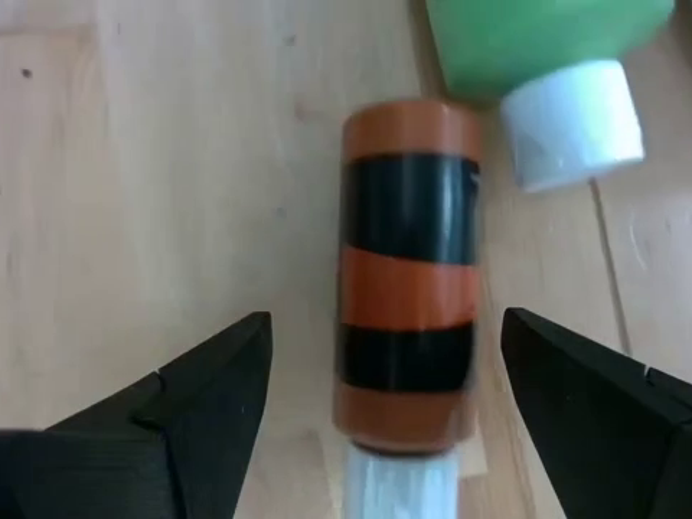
Could you tell me how far apart the point at [549, 144] and the point at [366, 366] really are (inches)?
2.5 inches.

Straight-line distance, the point at [381, 291] to the point at [500, 261] (inches)?
2.0 inches.

I want to know how far the point at [500, 261] is from the camera. (in inches)
5.3 inches.

Which one's further back, the point at [639, 94] or the point at [208, 479]?
The point at [639, 94].

From the camera, how far is the point at [549, 144] (inches)?
4.1 inches.

What's the z-distance of the point at [381, 291] from the camera (inches)?
3.9 inches.

Give an estimate of the distance between the point at [208, 479] and the point at [463, 208]. (in inches)
2.9 inches.

